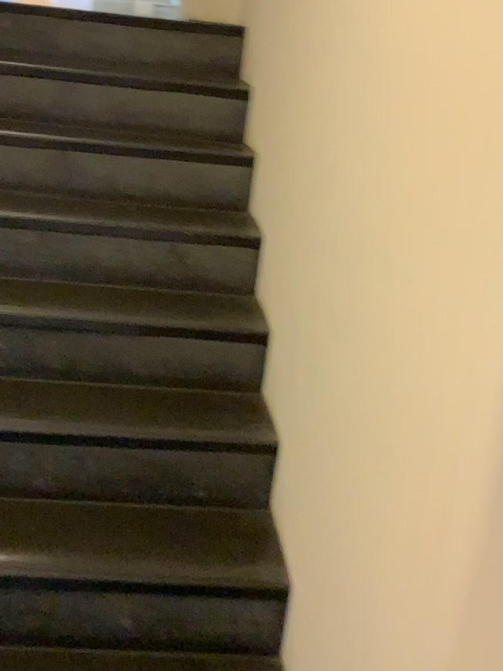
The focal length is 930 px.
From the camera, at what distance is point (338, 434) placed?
154cm

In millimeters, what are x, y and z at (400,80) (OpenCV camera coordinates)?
(214, -369, 1338)

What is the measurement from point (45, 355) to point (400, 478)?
117 cm

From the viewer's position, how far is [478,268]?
3.42 feet

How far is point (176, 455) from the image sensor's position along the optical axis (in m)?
2.04

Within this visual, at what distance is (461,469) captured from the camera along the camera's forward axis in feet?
3.40

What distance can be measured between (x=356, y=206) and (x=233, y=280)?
0.97m

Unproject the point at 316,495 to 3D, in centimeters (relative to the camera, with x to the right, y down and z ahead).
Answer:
(11, 28, 165)

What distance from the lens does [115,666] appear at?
181 cm

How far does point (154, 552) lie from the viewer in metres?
1.90

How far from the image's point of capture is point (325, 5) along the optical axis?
1835 mm

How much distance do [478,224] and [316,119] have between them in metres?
0.87

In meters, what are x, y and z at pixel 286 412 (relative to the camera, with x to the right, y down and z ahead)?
(0.07, 0.16, 1.95)

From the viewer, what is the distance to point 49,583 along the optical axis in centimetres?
181

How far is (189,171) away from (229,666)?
4.72 feet

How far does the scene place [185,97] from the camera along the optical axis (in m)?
2.89

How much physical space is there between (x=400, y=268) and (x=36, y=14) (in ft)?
7.11

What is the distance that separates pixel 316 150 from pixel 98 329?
73 centimetres
